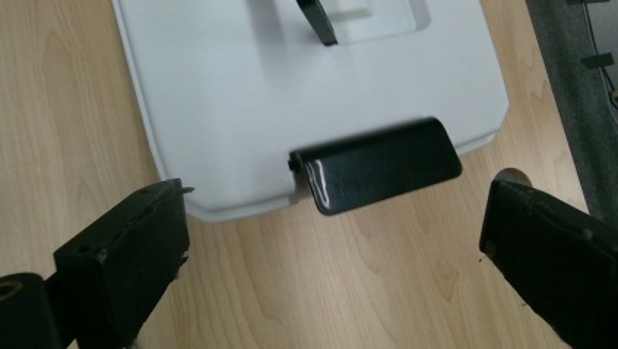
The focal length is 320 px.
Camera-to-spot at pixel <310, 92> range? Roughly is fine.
around 14 centimeters
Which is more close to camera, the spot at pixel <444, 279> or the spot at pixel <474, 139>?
the spot at pixel <474, 139>
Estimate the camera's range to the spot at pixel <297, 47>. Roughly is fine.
around 14 centimeters
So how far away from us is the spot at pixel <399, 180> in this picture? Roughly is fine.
around 13 centimeters
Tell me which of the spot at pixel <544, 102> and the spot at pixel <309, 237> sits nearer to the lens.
the spot at pixel <309, 237>
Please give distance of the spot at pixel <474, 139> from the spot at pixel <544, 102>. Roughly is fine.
around 26 centimeters
